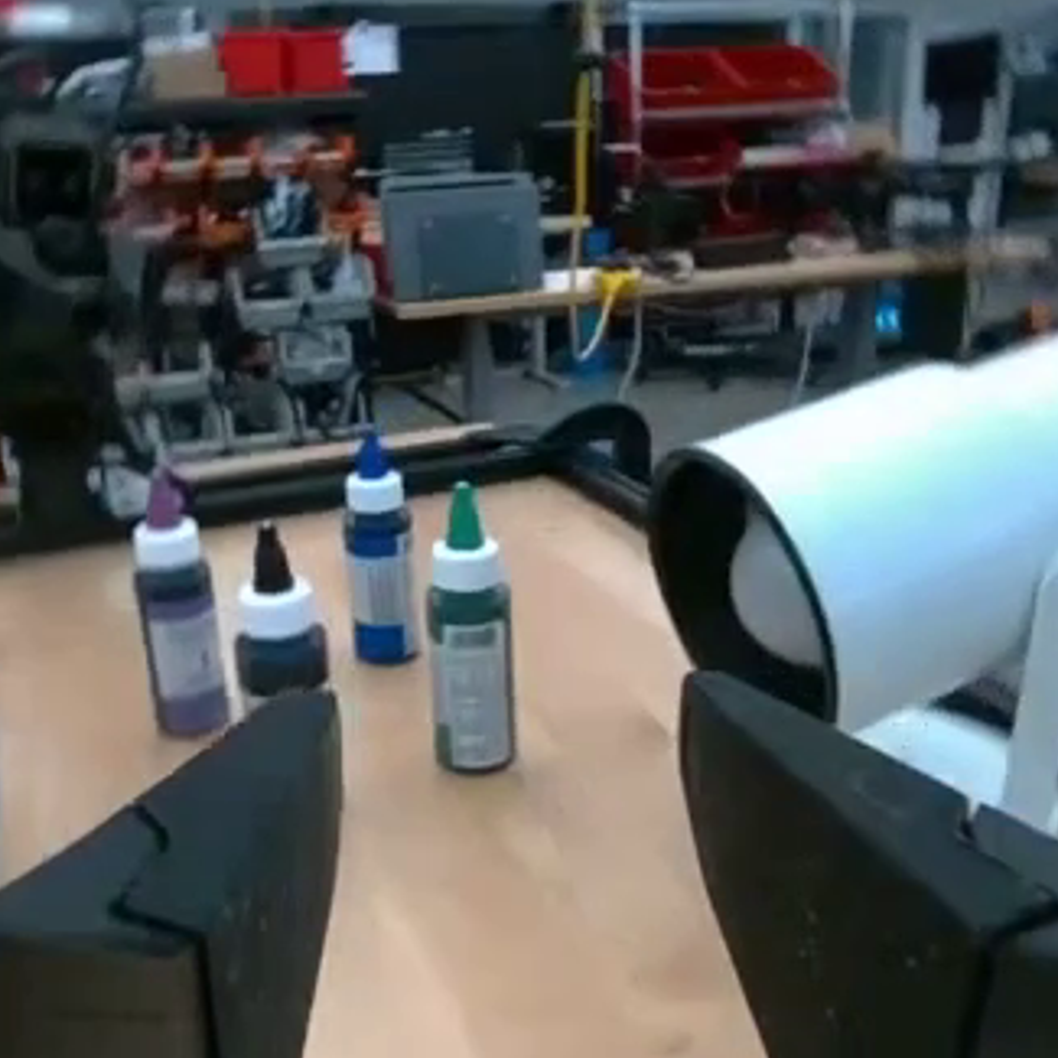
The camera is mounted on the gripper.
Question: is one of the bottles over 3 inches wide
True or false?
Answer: false

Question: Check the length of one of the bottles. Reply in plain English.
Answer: 4.7 inches or so.

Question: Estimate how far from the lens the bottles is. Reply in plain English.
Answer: 16.4 inches, roughly.

